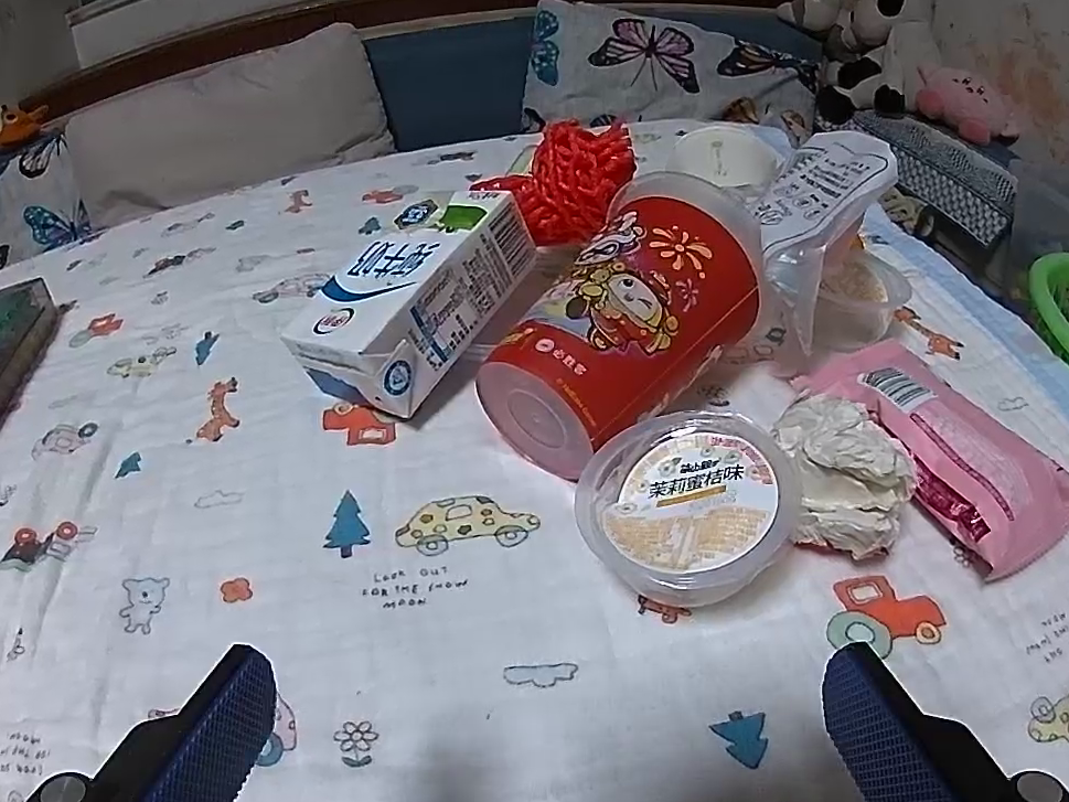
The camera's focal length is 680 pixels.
Prompt: Shifting my gaze from the crumpled tissue near [844, 473] to the red paper cup near [623, 328] in this shot, do my eyes move left or right?
Response: left

Prompt: If I want a cropped picture showing the red paper cup near [623, 328] without the crumpled tissue near [844, 473], should I cut from the right or left side?
Response: right

Prompt: With col = int(2 * x / width), which index would the pink wrapper near [965, 451] get, column 1 or column 0?
Response: column 1

